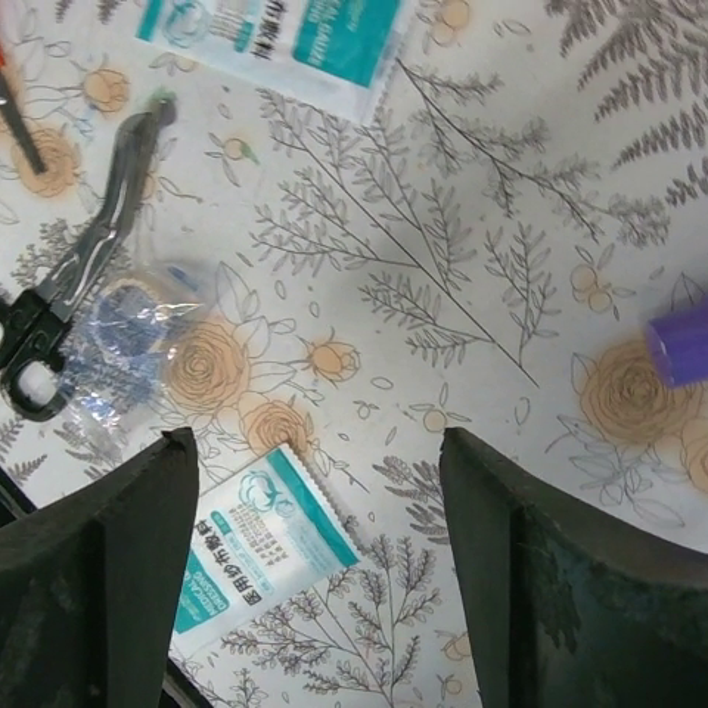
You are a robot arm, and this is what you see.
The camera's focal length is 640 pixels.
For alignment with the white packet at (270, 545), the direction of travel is left.
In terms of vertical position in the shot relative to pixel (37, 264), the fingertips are further down.
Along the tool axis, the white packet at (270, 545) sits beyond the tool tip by 3.3 cm.
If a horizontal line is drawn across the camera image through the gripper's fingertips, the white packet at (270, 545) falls below it.
